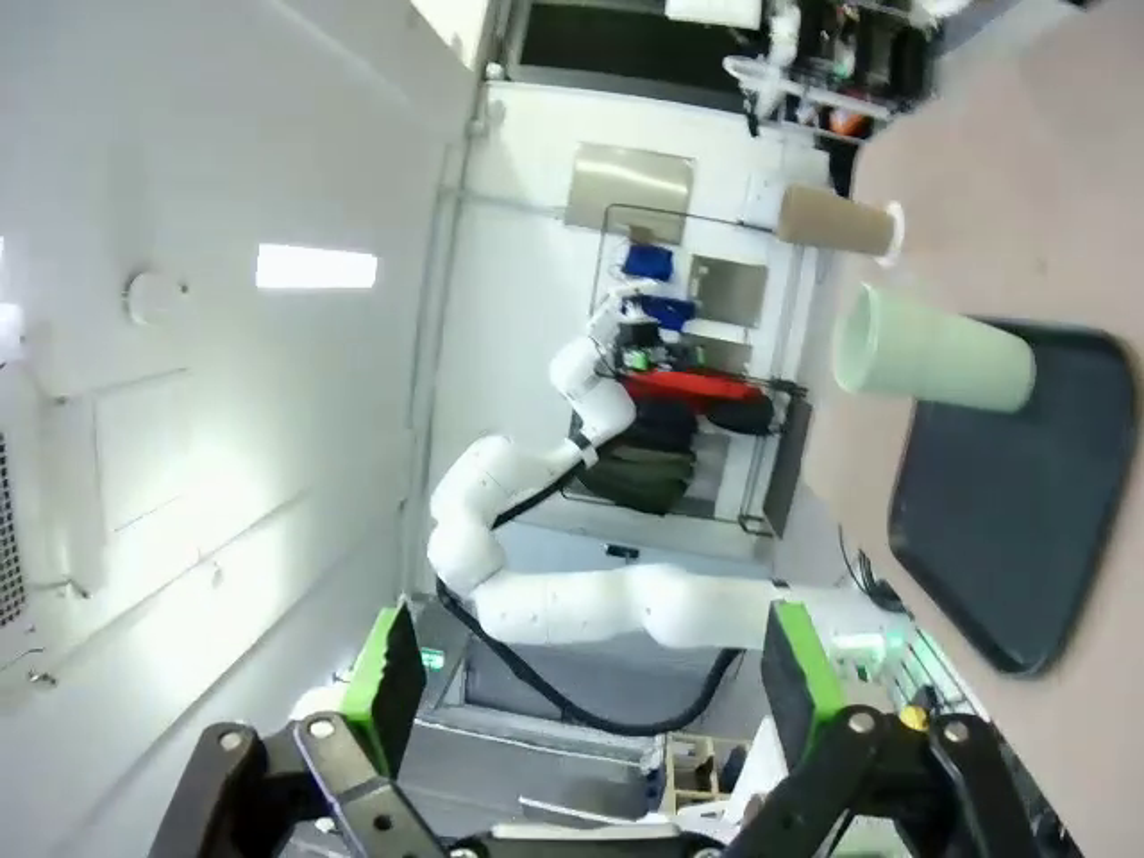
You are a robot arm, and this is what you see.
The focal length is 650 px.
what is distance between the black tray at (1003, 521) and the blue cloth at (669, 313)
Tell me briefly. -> Approximately 3925mm.
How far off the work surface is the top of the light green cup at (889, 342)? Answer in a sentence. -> Its top is 159mm up.
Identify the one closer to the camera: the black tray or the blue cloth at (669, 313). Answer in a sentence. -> It looks like the black tray is nearer.
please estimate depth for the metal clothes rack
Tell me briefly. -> Approximately 4145mm.
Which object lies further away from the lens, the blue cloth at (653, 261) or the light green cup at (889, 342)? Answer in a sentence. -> It would be the blue cloth.
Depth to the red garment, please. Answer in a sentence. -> The depth is 4135mm.
